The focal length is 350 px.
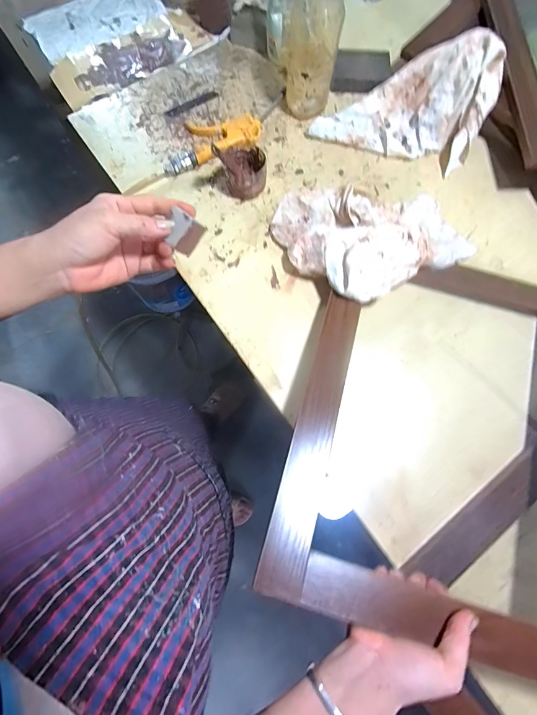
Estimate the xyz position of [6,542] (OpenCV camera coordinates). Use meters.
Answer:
(-0.130, 0.092, 0.174)

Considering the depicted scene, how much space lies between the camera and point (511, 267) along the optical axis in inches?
21.14

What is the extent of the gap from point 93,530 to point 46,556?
3.4 cm

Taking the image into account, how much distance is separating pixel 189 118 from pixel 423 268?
468mm

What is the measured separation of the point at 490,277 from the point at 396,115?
1.077ft

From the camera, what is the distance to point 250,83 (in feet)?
2.045

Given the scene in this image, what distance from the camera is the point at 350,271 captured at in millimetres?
462

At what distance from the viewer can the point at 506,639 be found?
0.326 m

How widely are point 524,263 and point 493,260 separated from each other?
1.91 inches

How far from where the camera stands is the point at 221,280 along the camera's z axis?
0.524 meters

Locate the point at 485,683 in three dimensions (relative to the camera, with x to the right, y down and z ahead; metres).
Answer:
(0.251, 0.378, 0.404)

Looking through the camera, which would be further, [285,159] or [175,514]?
[285,159]

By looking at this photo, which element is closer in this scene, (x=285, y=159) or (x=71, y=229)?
(x=71, y=229)

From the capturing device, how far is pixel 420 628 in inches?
12.89

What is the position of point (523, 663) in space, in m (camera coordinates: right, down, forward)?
(0.234, 0.282, 0.321)

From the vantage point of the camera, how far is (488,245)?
546 millimetres

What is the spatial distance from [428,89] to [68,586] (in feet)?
2.527

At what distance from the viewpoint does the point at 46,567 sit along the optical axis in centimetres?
18.3

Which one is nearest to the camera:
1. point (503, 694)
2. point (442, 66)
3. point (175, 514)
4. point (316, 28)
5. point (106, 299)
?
point (175, 514)

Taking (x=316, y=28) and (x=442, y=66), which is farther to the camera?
(x=442, y=66)

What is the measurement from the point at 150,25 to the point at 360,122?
0.462 metres

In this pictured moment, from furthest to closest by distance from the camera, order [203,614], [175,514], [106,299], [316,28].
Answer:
[106,299] → [316,28] → [175,514] → [203,614]

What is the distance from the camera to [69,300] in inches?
56.83
